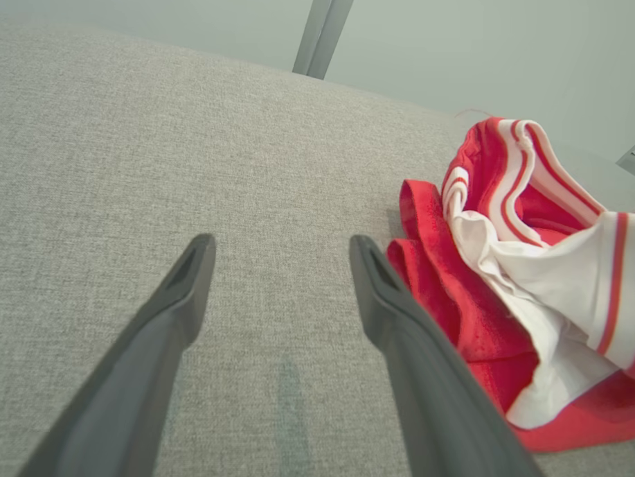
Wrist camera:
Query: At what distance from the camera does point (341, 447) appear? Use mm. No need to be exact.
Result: 137
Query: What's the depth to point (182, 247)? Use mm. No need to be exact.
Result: 160
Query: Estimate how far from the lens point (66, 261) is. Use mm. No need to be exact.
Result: 134
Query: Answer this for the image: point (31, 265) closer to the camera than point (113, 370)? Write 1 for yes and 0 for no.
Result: 0
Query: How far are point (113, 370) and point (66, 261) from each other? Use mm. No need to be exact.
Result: 106
